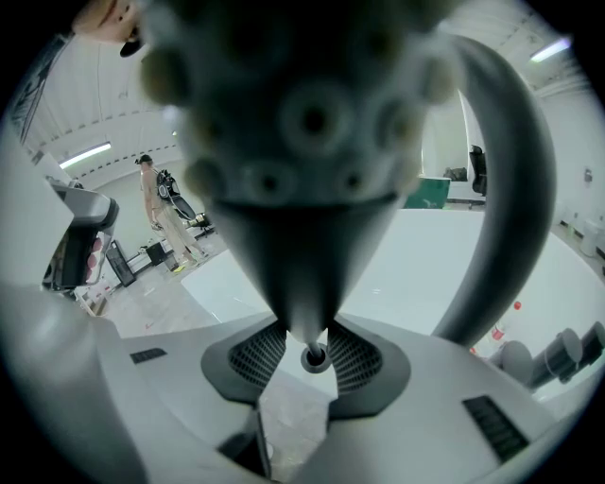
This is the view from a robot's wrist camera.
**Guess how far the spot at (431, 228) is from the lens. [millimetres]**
579 mm

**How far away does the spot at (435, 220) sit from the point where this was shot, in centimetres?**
56.2 cm

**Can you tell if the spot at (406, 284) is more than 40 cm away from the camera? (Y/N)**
Y

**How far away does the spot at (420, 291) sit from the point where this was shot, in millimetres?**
596 mm

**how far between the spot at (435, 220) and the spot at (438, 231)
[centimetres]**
5.5 cm

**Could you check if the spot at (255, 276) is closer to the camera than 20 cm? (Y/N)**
Y

